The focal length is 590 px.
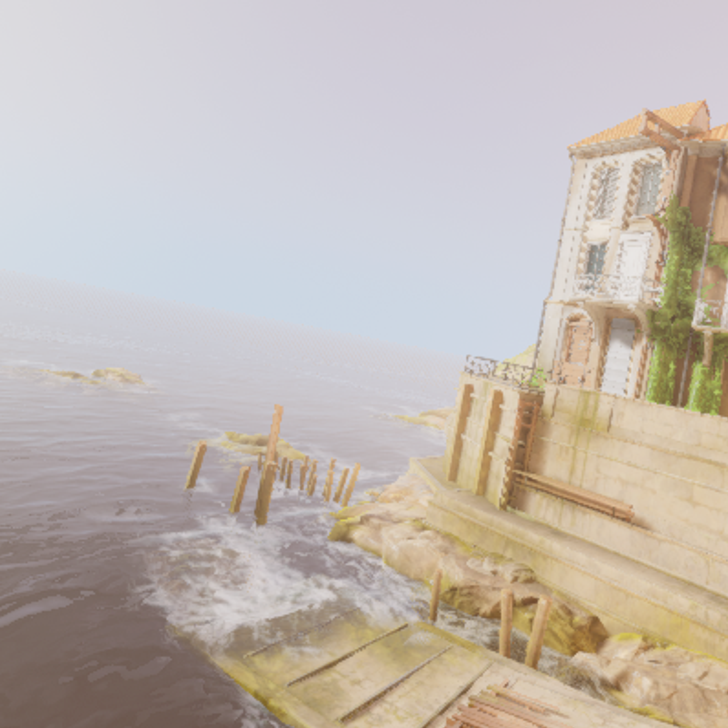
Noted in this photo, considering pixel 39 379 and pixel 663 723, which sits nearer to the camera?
pixel 663 723

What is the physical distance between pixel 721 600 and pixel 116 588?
65.0 ft

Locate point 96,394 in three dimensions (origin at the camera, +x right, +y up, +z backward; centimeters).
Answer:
(-2393, -251, -5207)

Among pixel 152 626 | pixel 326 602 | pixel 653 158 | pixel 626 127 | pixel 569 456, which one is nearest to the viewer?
pixel 152 626

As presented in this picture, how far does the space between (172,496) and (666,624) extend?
22.3 meters

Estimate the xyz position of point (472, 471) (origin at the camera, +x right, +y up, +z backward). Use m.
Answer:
(5.25, -5.06, -29.24)

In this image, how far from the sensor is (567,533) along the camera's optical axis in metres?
23.8

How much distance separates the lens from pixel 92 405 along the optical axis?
4862 centimetres

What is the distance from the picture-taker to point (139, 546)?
24.1 m

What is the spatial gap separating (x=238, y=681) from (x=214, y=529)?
12498mm

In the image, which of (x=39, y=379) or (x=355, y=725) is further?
(x=39, y=379)

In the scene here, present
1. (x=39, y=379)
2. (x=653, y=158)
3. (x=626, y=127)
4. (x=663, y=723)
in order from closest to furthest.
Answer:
(x=663, y=723) < (x=653, y=158) < (x=626, y=127) < (x=39, y=379)

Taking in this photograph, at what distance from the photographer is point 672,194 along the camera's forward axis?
26444 mm

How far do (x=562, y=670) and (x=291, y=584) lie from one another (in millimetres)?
9835

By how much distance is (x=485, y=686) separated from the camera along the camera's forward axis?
674 inches

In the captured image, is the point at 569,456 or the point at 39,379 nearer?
the point at 569,456

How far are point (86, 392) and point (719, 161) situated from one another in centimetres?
4979

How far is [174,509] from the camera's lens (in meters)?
28.9

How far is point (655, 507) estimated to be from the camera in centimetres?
2196

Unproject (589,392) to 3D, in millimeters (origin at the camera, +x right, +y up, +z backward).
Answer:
(9082, -1037, -24078)

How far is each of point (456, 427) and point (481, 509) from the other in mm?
6740

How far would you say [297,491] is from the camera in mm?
36024

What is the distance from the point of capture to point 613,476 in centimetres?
2307
